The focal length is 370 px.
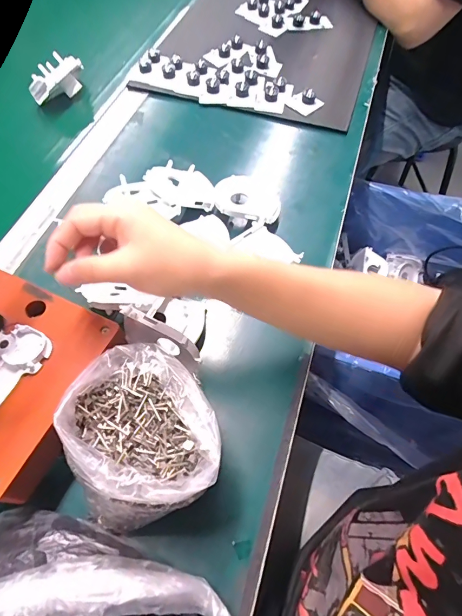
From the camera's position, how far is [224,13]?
0.721m

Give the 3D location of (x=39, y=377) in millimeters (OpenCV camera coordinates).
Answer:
(-152, 55, 298)

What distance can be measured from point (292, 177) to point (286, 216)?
69 mm

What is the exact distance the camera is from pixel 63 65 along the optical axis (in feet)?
1.830

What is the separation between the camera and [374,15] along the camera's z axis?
725 millimetres

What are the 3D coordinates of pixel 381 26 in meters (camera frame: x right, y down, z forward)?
(0.286, -0.534, 0.710)

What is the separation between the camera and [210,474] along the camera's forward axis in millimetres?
238

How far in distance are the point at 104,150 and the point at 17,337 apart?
0.327m

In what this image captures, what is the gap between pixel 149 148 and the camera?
0.533 meters

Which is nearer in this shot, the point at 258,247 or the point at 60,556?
the point at 60,556

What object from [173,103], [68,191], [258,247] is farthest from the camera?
[173,103]

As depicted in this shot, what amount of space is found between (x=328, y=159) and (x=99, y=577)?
52.6 cm

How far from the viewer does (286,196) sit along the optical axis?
490mm

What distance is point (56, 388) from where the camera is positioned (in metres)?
0.299

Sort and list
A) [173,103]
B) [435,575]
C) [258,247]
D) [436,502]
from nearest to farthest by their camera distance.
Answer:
[435,575] < [436,502] < [258,247] < [173,103]

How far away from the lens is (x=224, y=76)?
591 mm

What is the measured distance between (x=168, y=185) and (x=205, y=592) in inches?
15.65

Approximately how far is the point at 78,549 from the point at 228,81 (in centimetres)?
63.7

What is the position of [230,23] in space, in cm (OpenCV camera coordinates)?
(-0.1, -54.4, 71.6)

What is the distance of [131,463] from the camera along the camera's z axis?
0.842 feet

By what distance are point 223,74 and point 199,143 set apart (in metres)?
0.143

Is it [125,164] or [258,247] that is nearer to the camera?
[258,247]
